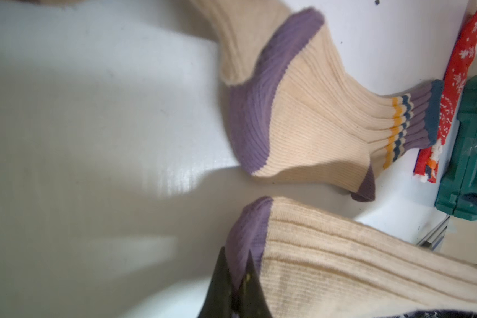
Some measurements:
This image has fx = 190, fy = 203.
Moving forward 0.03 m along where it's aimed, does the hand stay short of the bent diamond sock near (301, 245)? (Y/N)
N
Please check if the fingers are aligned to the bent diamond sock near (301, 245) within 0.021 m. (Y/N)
N
